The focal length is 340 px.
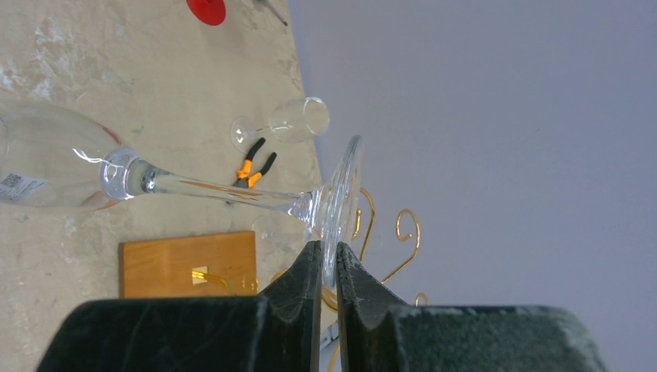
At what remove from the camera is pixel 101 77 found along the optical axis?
446mm

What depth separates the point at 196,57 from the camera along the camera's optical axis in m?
0.55

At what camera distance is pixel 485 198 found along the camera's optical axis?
1.850ft

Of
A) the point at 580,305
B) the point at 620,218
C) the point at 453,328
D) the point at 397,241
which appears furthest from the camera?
the point at 397,241

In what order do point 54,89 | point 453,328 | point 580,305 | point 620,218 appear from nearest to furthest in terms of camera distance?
point 453,328
point 54,89
point 620,218
point 580,305

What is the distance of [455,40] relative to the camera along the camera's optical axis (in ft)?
1.78

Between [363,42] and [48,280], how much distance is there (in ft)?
2.00

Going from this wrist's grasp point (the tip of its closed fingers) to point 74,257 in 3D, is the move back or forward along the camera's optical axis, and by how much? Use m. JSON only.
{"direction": "forward", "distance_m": 0.264}

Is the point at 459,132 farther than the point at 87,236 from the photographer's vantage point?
Yes

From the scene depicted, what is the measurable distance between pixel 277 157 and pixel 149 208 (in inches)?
10.36

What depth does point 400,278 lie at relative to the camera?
70.9 centimetres

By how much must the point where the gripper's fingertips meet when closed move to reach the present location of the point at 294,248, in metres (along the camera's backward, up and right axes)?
(-0.550, -0.093, -0.083)

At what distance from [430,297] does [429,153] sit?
0.950ft

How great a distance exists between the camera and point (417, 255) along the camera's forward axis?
671 mm

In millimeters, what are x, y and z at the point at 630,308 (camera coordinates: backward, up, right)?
(-471, -166, 419)

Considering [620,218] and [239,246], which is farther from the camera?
[239,246]

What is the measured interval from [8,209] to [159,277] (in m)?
0.18

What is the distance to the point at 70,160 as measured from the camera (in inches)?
6.36

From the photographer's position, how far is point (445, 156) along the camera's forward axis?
0.59 m

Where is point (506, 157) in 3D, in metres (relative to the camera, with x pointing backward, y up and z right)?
(-0.529, 0.052, 0.271)

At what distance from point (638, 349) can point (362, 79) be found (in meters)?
0.62

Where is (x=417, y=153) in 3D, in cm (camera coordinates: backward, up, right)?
(-62.6, 7.0, 15.3)

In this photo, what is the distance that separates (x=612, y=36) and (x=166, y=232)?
659 mm

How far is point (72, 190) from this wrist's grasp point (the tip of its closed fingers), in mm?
133

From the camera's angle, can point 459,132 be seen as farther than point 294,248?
No

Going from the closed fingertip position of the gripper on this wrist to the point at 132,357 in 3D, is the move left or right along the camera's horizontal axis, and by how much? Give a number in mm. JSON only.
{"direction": "left", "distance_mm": 16}

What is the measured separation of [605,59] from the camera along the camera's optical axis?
0.43 meters
